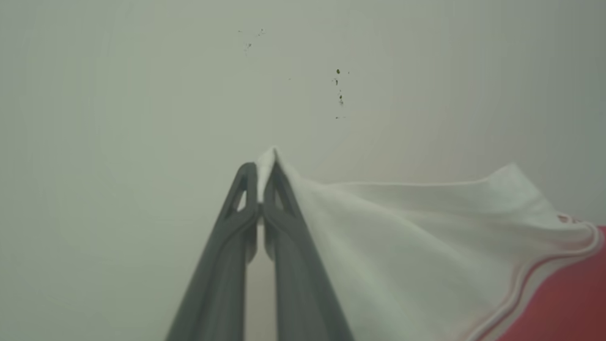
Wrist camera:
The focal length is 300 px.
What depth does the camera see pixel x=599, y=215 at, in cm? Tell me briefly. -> Looking through the camera, pixel x=599, y=215 is about 35.6 cm away.
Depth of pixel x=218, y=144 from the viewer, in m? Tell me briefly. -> From the viewpoint of this photo, pixel x=218, y=144 is 0.286 m away.
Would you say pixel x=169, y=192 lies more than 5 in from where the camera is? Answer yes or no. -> Yes
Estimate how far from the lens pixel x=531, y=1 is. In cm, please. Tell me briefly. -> From where the picture was taken, pixel x=531, y=1 is about 43.8 cm away.
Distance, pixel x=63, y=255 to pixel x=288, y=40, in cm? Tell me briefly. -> Measured point to point, pixel x=63, y=255 and pixel x=288, y=40 are 34.5 cm apart.
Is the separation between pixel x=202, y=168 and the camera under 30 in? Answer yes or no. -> Yes
